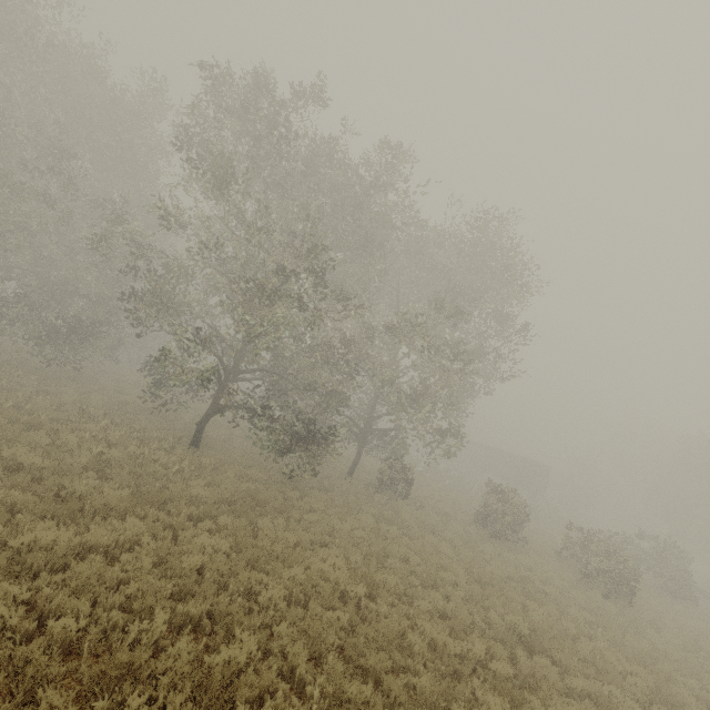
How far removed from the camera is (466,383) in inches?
869

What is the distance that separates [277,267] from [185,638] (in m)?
10.3

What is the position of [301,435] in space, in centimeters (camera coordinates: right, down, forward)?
(-237, 354, 1561)

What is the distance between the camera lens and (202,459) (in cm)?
1479

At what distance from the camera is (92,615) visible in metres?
5.79

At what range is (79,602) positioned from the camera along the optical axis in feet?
18.4

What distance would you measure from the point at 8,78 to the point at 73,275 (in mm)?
10375

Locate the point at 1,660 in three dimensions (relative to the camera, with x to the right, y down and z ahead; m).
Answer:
(-4.80, 4.15, 4.82)

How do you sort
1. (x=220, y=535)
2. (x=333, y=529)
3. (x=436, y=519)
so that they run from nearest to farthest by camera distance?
(x=220, y=535)
(x=333, y=529)
(x=436, y=519)

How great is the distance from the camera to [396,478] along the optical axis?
68.5 ft

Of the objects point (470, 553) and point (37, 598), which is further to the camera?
point (470, 553)

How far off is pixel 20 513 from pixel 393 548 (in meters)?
10.6

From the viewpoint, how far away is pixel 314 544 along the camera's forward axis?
11586 mm

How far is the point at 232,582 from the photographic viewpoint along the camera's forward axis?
787cm

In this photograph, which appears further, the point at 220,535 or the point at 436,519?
the point at 436,519

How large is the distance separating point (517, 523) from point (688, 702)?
11.0 m

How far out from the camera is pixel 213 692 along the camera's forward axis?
494 cm

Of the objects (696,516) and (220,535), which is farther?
(696,516)

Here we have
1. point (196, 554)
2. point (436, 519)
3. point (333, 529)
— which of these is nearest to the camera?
point (196, 554)

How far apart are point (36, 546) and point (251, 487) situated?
24.6ft

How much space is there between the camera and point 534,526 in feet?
92.0

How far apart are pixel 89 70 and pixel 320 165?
14.3m

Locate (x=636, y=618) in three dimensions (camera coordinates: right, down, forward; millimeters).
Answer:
(11901, 11150, 15023)
